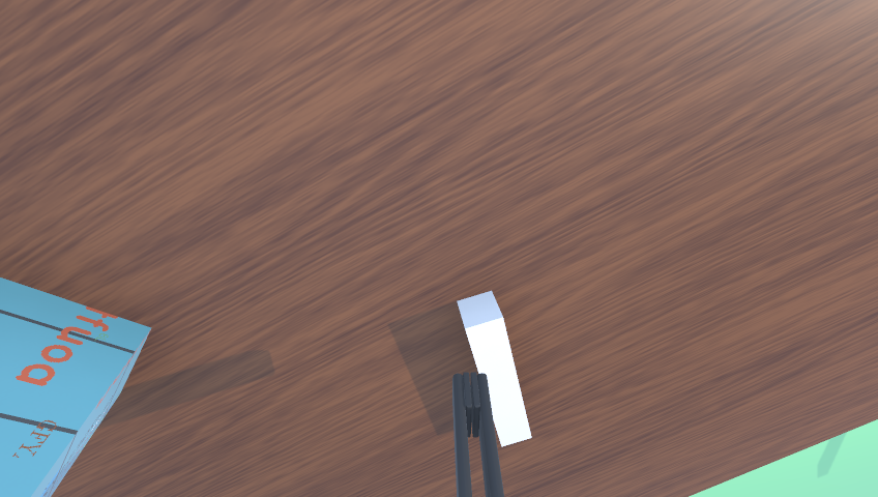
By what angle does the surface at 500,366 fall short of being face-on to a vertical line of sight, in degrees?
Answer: 0
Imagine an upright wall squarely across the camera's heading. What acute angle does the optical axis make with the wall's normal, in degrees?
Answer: 59
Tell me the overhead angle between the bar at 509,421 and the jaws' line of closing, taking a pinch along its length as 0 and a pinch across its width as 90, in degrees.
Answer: 76
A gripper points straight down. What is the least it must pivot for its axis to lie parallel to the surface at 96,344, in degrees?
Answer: 0
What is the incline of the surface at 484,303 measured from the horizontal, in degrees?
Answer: 90
